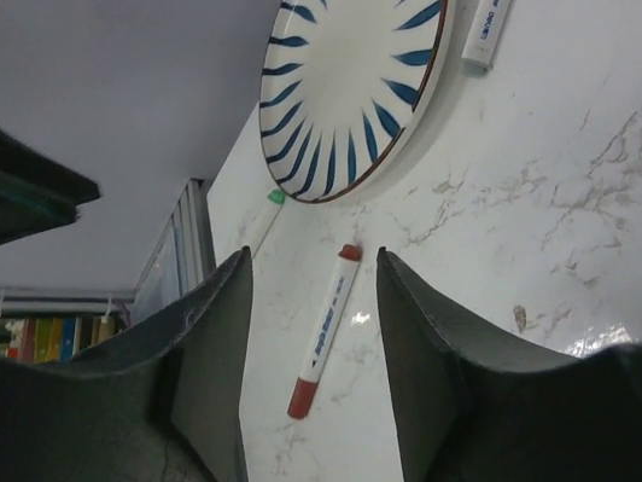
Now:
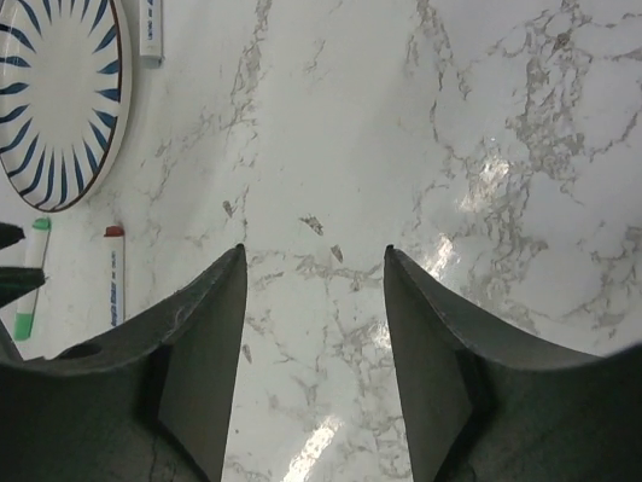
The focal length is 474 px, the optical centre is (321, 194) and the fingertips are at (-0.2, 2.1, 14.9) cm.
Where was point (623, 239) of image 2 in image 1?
out of view
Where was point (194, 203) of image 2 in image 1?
[469, 279]
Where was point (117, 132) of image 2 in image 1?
[397, 146]
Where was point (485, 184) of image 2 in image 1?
out of view
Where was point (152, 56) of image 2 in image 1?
[478, 62]
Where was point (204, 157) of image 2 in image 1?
[507, 229]
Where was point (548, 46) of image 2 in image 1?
out of view
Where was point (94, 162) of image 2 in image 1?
[354, 164]
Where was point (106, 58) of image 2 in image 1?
[410, 43]
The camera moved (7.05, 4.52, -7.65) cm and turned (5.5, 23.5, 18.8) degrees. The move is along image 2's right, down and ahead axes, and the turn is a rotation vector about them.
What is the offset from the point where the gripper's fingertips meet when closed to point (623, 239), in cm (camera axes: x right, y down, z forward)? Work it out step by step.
Match in image 1: out of view, so can't triangulate
Estimated depth ≈ 16.9 cm
Right of the camera = (x - centre x) · depth / focal length = (623 - 321) · 16.9 / 474 = 10.8 cm
Down from the camera = (y - centre y) · depth / focal length = (239 - 194) · 16.9 / 474 = 1.6 cm
From the fingertips = (right, down, depth) - fingertips = (10.8, 1.6, 16.9) - (-0.2, 2.1, 14.9) = (11.0, -0.5, 2.0) cm
Between the fingers? no
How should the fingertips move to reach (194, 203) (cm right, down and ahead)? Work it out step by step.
Match in image 1: (469, 279)
Lens distortion: small
Without the rotation = (469, 279) rotated by (-5.5, -23.5, -18.8) degrees = (300, 301)
Parallax in x = 300 - 194 = 106 px
Pixels from centre = 300 - 321 = -21 px
Depth = (focal length · move right - pixels from centre · move ahead) / parallax = (474 · 7.05 - (-21) · (-7.65)) / 106 = (3341.7 - 160.65) / 106 = 3181.05 / 106 = 30.0 cm
Right of the camera = (x - centre x) · depth / focal length = (194 - 321) · 30.0 / 474 = -8.0 cm
Down from the camera = (y - centre y) · depth / focal length = (203 - 194) · 30.0 / 474 = 0.6 cm
From the fingertips = (right, down, depth) - fingertips = (-8.0, 0.6, 30.0) - (-0.2, 2.1, 14.9) = (-7.8, -1.5, 15.1) cm
Between the fingers? no
